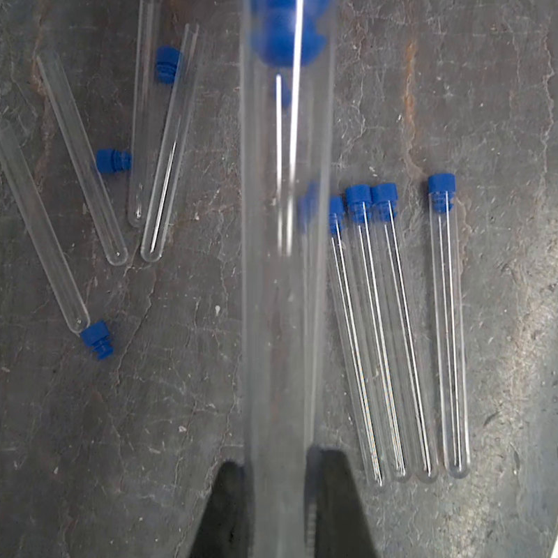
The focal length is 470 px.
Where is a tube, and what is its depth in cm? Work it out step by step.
Position in the image: (49, 70)
Edges: (45, 59), (123, 265)
Span in pixels = sqrt((123 - 45)^2 + (265 - 59)^2) = 220 px
True span: about 15.4 cm
Distance = focal length * true span / span in pixels = 470 * 15.4 / 220 = 32.9 cm
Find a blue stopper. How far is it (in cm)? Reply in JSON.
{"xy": [95, 334], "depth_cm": 28.8}
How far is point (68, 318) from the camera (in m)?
0.30
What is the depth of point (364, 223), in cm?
28.6
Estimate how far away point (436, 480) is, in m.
0.26
